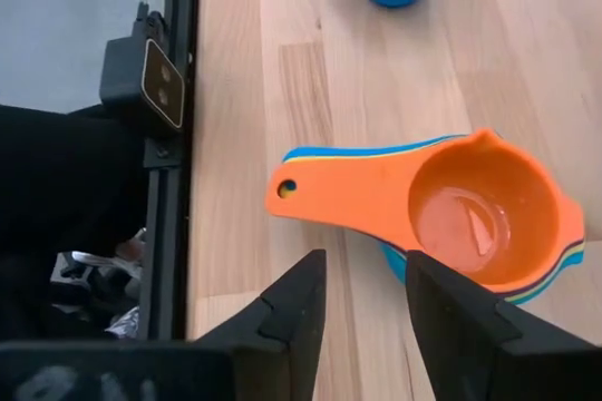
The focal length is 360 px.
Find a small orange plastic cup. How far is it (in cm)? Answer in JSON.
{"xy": [453, 196], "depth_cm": 19.6}
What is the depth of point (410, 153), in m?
0.170
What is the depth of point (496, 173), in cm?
17.9
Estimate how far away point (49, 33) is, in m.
1.151
